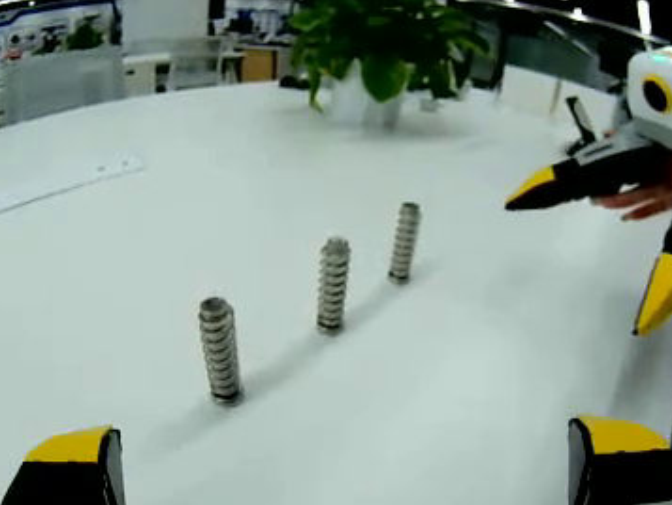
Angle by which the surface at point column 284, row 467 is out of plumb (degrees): 90
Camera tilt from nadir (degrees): 59
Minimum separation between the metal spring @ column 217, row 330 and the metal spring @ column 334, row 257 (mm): 66
